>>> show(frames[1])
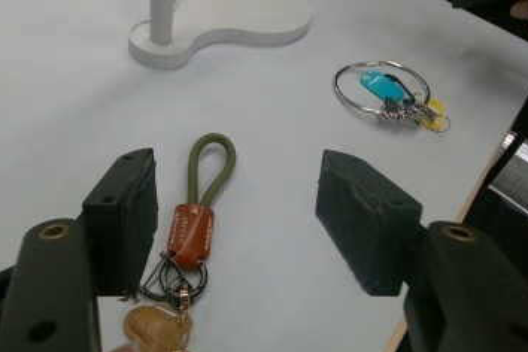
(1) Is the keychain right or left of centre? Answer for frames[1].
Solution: left
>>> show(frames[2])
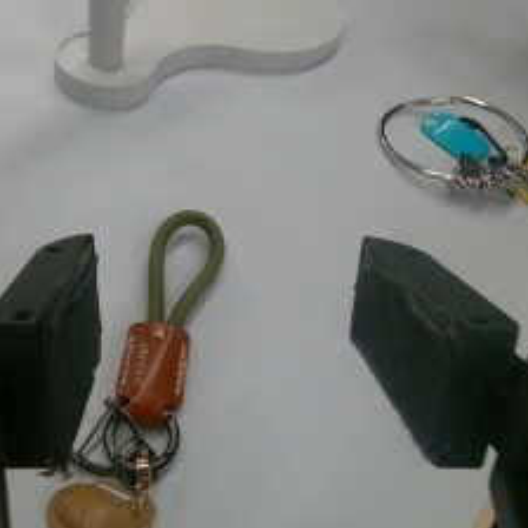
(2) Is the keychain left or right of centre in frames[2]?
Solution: left
